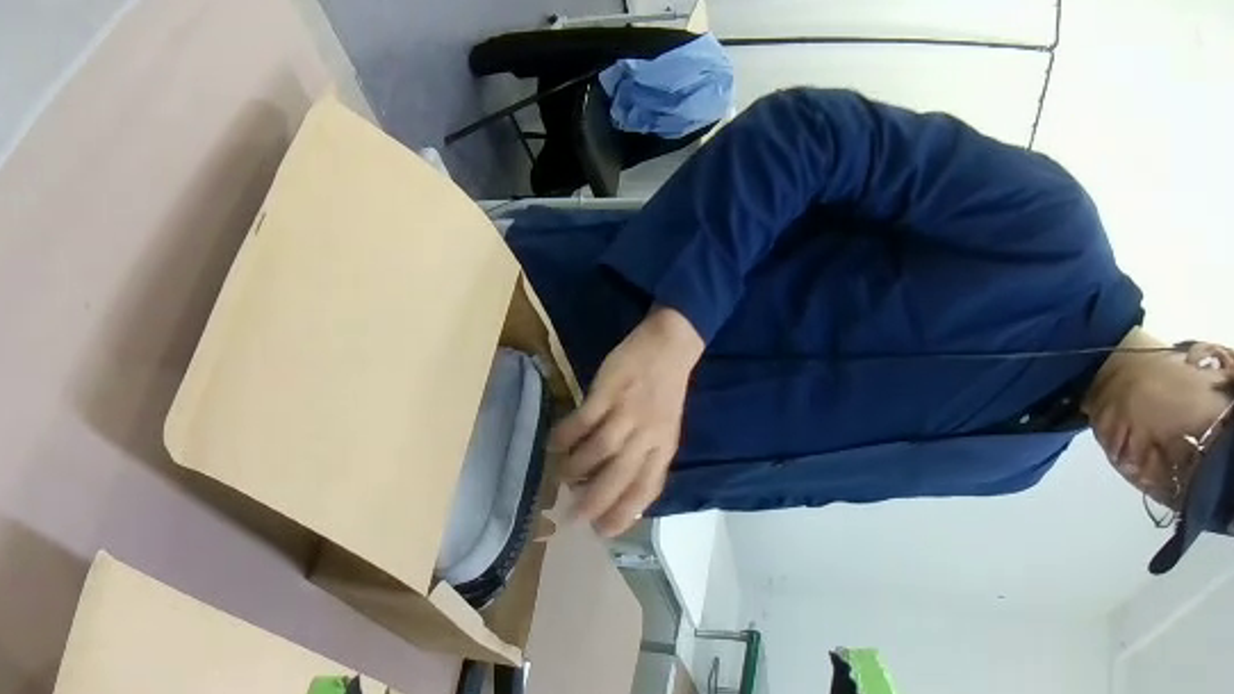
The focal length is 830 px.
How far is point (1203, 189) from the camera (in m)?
2.855
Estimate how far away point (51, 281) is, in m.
0.301
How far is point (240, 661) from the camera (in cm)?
34.3
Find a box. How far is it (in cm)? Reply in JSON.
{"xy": [372, 296], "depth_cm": 43.2}
